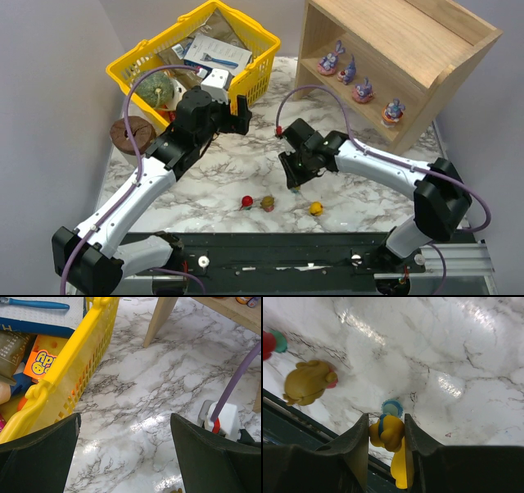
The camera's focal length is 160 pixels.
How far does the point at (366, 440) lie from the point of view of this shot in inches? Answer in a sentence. The distance between the camera and the point at (366, 440) comes out to 3.3 inches.
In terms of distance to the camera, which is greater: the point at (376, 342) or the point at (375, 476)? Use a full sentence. Between the point at (375, 476) and the point at (376, 342), the one that lies farther from the camera is the point at (376, 342).
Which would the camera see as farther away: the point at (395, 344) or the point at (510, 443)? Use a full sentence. Ranking the point at (395, 344) and the point at (510, 443) by depth, the farther comes out as the point at (510, 443).
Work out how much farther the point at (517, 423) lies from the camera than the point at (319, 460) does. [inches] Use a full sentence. The depth of the point at (517, 423) exceeds that of the point at (319, 460) by 5.7 inches.
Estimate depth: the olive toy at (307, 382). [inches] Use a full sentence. The photo places the olive toy at (307, 382) at a depth of 5.8 inches.
